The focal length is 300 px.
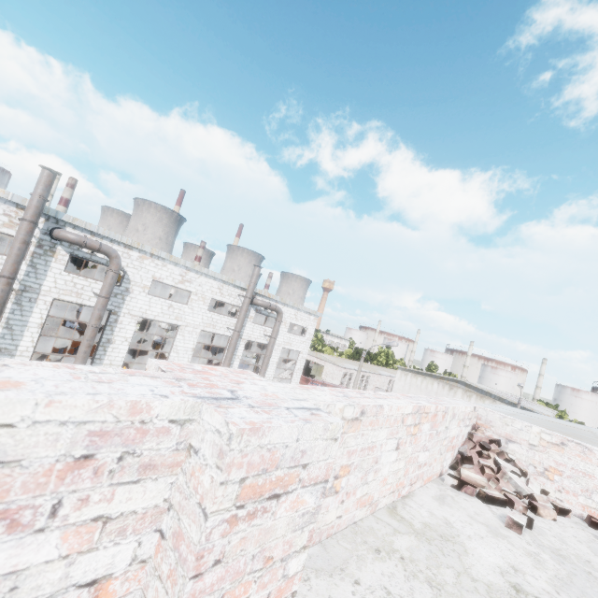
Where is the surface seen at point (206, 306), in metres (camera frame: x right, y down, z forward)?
(-6.95, 0.60, 22.59)

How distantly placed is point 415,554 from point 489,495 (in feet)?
5.48

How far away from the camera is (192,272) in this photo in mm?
21328

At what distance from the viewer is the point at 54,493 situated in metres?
0.75

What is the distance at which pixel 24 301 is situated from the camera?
50.0ft

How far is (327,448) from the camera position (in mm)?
1234

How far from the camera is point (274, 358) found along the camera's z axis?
28.5 meters

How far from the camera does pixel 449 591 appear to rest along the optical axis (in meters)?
1.63

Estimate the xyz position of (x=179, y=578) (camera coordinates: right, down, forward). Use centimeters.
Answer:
(-34, 80, 86)

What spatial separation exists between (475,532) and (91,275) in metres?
38.7

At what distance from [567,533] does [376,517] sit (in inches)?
89.7

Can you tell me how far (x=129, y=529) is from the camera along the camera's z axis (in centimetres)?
90

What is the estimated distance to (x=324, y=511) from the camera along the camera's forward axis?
1.68 m

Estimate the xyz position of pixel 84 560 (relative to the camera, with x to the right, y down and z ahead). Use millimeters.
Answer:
(-588, 716, 820)

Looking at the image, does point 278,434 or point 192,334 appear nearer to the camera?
point 278,434

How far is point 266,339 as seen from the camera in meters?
27.4

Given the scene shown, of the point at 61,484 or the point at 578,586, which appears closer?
the point at 61,484

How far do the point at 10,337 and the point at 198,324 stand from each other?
10102 mm

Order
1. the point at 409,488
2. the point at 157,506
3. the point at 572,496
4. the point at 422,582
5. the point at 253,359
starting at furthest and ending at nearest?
the point at 253,359 > the point at 572,496 > the point at 409,488 > the point at 422,582 > the point at 157,506

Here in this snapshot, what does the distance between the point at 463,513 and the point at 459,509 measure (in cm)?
5

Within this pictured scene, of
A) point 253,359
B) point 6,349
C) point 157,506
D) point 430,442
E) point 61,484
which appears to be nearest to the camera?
point 61,484

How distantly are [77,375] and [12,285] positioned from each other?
18.3 m

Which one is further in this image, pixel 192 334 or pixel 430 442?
pixel 192 334
